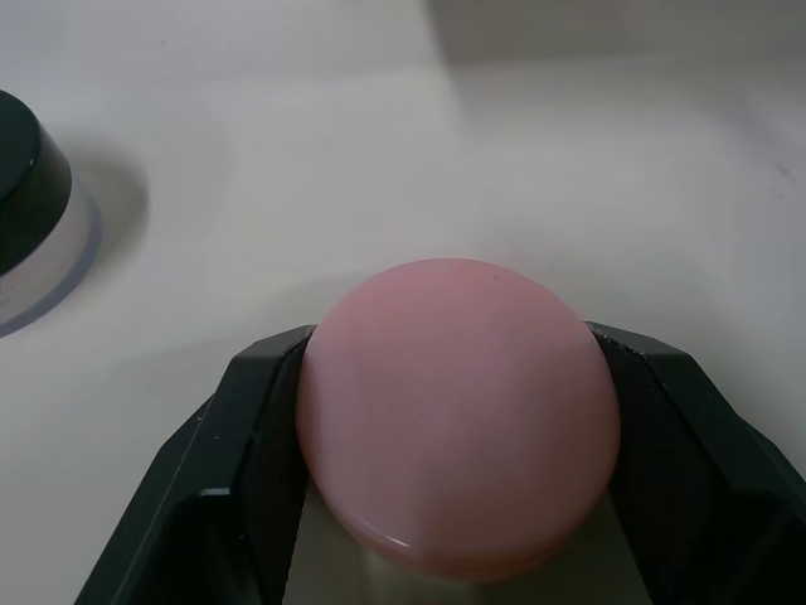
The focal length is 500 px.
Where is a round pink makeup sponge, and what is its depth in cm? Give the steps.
Location: (457, 406)
Edges: (302, 378), (616, 457)
Apparent span = √((616 - 302)² + (457 - 378)²) = 324 px
Physical span ≈ 5.1 cm
Depth = focal length · physical span / apparent span = 500 · 5.1 / 324 = 7.9 cm
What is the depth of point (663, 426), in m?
0.067
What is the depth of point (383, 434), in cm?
7.5
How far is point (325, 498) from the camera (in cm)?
7.3
